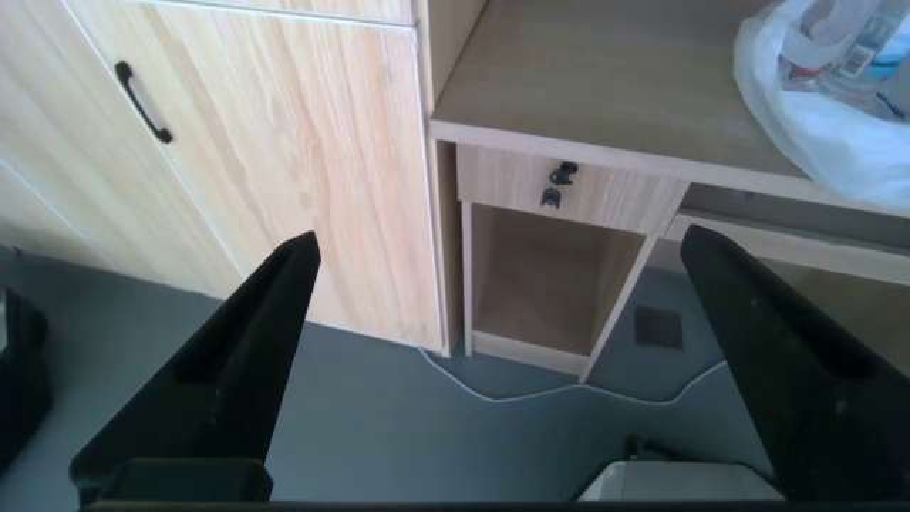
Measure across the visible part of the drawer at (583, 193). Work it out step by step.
True size ≈ 29.3 cm
Edge pixels: (458, 173), (676, 209)
Size in pixels = √((676 − 458)² + (209 − 173)²) = 221 px
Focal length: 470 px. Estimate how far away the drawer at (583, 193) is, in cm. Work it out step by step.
Distance from the camera = focal length × true size ÷ size in pixels = 470 × 29.3 ÷ 221 = 62.3 cm
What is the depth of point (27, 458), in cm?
102.5
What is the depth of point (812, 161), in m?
0.495
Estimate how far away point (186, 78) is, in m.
0.608
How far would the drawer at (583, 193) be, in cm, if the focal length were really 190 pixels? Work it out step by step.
Distance from the camera = focal length × true size ÷ size in pixels = 190 × 29.3 ÷ 221 = 25.2 cm
